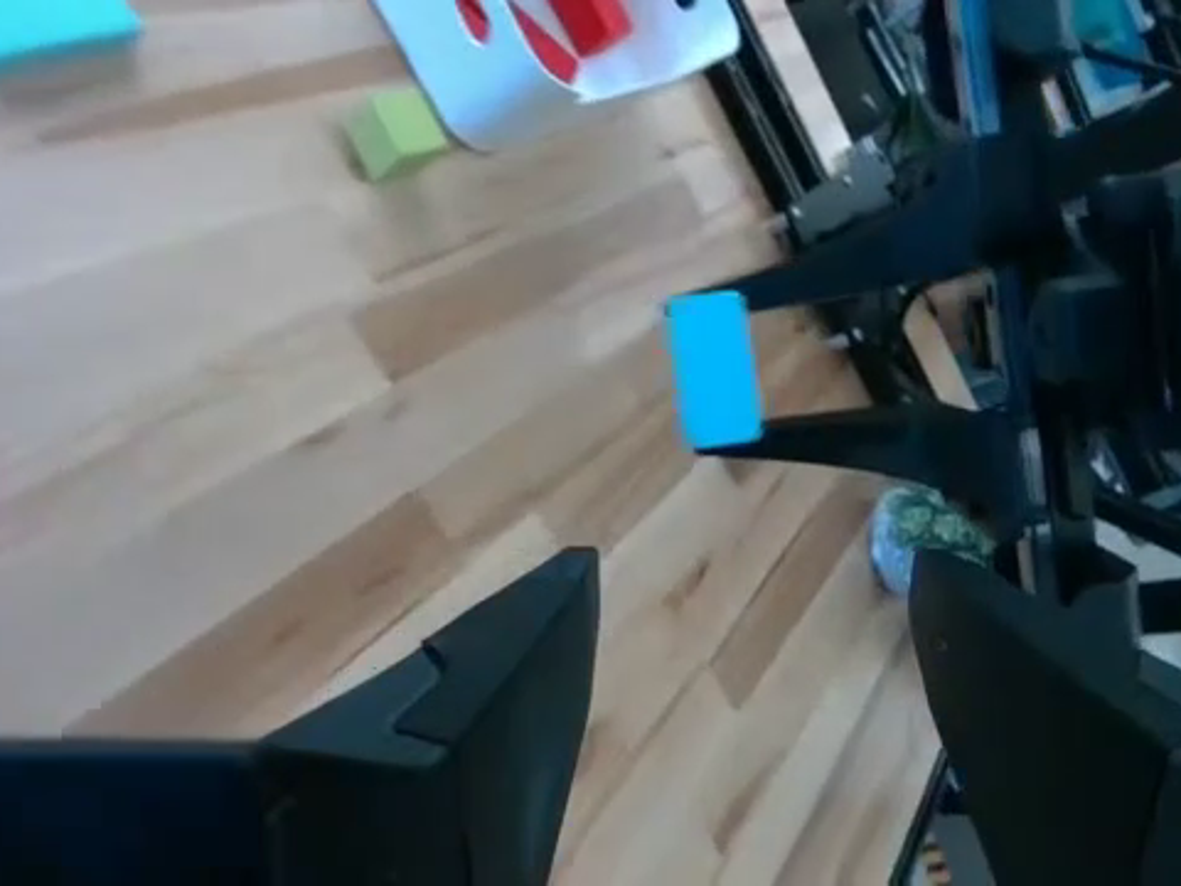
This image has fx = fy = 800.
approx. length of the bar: 3.0 centimetres.
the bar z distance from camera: 15.8 centimetres.
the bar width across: 1.7 centimetres.
